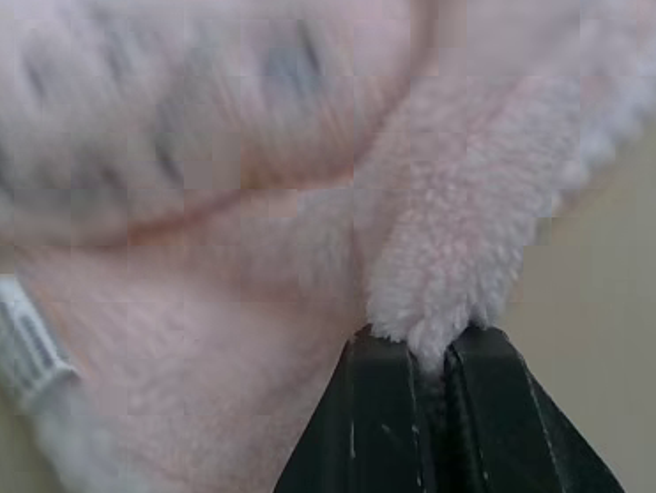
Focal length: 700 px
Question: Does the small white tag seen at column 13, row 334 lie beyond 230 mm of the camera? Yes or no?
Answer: no

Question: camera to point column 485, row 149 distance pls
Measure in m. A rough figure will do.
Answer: ~0.09 m

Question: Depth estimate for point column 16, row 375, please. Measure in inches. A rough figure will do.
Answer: ~4 in

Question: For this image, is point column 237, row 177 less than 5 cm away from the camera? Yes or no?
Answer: no

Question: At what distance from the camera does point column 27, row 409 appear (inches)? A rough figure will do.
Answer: ~4 in

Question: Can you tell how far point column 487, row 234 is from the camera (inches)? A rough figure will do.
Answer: ~4 in

